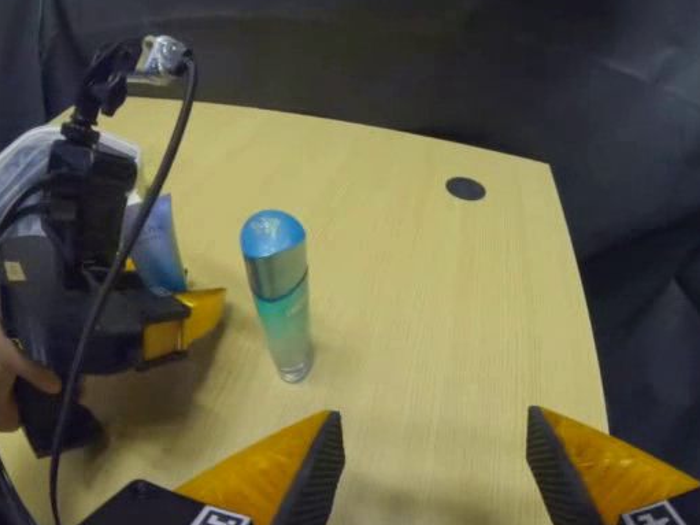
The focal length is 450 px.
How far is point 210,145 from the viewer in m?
0.687

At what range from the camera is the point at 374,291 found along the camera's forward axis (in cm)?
46.0

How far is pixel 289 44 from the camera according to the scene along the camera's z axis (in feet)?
2.261

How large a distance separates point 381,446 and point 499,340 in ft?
0.550

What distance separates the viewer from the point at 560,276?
1.590 ft

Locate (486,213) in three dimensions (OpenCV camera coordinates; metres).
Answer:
(0.182, -0.076, 0.576)

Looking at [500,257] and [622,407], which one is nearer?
[500,257]

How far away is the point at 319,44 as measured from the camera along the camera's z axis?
26.60 inches

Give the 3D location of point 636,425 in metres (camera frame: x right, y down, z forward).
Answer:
(0.644, 0.438, 0.822)

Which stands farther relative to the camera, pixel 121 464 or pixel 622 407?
pixel 622 407

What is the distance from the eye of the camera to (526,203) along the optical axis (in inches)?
23.71

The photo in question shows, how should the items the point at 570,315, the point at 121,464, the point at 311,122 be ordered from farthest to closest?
the point at 311,122, the point at 570,315, the point at 121,464

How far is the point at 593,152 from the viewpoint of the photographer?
2.161ft

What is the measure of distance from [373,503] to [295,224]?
0.232 meters

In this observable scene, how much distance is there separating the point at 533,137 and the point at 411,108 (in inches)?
8.41

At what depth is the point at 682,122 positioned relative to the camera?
556 mm

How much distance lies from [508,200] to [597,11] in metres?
0.365
